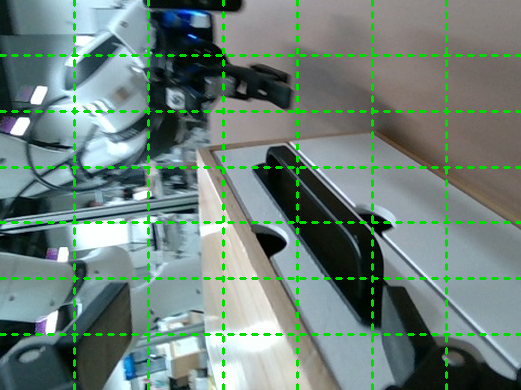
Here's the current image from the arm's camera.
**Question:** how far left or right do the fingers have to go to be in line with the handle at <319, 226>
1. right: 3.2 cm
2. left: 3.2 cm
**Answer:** 1. right: 3.2 cm

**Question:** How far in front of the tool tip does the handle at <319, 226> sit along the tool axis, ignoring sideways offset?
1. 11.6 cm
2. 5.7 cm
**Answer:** 1. 11.6 cm

